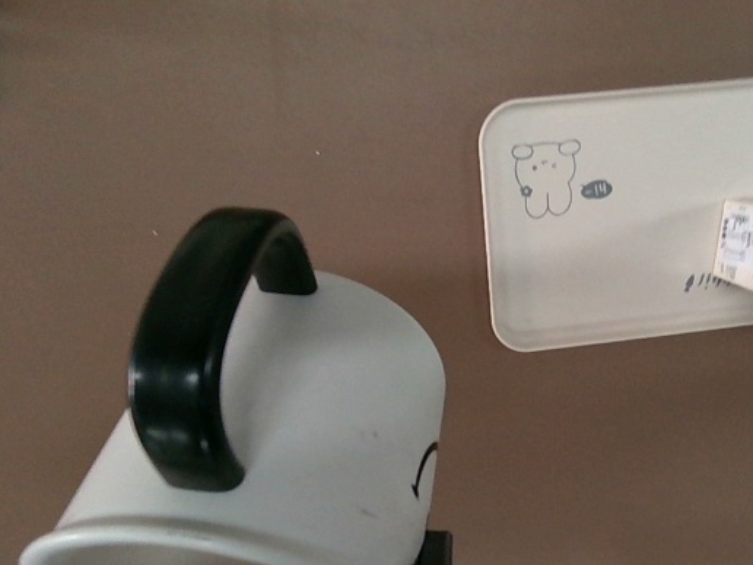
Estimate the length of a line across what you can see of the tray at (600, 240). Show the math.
Real span ≈ 22.2 cm
Edge pixels: (648, 89), (670, 333)
Apparent span = sqrt((670 - 648)^2 + (333 - 89)^2) = 245 px
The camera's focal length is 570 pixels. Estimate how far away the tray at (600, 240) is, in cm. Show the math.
Depth = focal length * real span / apparent span = 570 * 22.2 / 245 = 51.6 cm
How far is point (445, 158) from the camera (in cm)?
47.7
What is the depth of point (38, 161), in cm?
44.8
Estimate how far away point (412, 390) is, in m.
0.158
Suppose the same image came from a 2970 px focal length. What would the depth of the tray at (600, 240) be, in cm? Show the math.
Depth = focal length * real span / apparent span = 2970 * 22.2 / 245 = 269.1 cm
